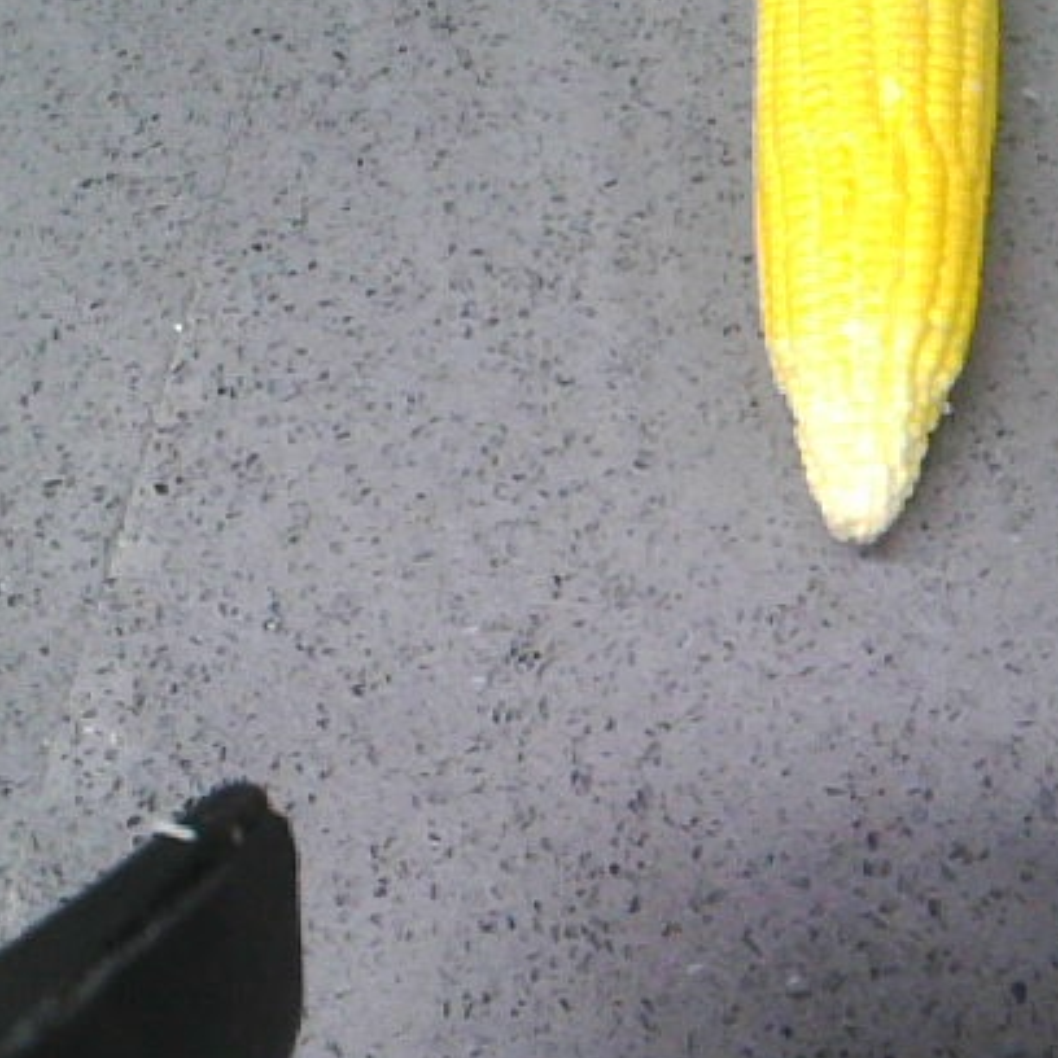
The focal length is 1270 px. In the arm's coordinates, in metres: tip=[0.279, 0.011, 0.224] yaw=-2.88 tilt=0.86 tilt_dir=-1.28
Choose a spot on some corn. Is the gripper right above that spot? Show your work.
Corn: at (875, 14)
Going straight down, the gripper lands at: (733, 1025)
Offset right in the picture ≈ 0.035 m
Offset up in the picture ≈ 0.177 m
Picture right, in the arm's axes = (cos(yaw), sin(yaw)) = (cos(-2.88), sin(-2.88)) = (-0.966, -0.259)
Picture up, in the arm's axes = (-sin(yaw), cos(yaw)) = (0.259, -0.966)
Move = offset right · picture right + offset up · picture up = 0.035 · (-0.966, -0.259) + 0.177 · (0.259, -0.966) = (0.012, -0.180) m
New position = tip + move = (0.279, 0.011) + (0.012, -0.180) = (0.291, -0.169) m
Length of the move = √(0.012² + (-0.180)²) = 0.180 m
Lined up (within 0.02 m)? 0.180 ≥ 0.02, so no
